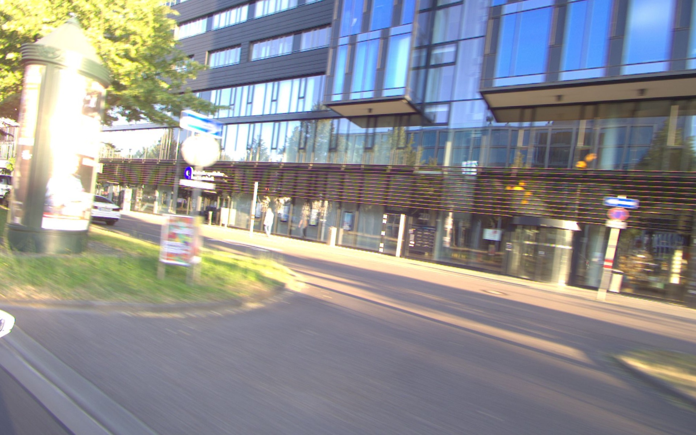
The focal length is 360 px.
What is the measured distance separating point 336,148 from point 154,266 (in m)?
16.9

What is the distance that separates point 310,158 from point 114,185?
2597cm

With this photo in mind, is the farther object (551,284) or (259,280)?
(551,284)

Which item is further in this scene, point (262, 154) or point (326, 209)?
point (262, 154)

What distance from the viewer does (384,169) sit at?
809 inches

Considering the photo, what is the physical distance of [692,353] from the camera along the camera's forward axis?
702 centimetres

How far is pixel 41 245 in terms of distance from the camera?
735 centimetres

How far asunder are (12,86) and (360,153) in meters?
15.8

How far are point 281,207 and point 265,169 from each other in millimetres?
2871

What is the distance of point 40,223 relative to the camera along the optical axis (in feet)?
25.8

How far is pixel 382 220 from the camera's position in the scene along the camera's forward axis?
21353mm

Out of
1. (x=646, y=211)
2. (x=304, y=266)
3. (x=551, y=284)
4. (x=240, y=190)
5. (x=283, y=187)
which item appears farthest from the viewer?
(x=240, y=190)

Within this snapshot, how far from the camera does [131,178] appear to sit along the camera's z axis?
35.2 meters

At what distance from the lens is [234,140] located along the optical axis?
2873 centimetres

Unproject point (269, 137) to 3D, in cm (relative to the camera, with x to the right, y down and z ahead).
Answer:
(-599, -642, 2659)

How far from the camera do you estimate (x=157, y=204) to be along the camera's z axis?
1329 inches

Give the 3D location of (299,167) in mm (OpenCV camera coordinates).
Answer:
(-3310, -3868, 23921)

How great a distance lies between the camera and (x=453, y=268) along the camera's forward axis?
18092mm

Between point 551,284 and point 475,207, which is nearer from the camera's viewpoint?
point 551,284

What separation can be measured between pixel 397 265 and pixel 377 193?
5.82m

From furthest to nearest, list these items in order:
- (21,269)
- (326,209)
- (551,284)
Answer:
(326,209) > (551,284) > (21,269)

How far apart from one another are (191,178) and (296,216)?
11058mm

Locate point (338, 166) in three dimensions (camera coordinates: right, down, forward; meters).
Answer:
(-0.72, -3.71, 22.79)
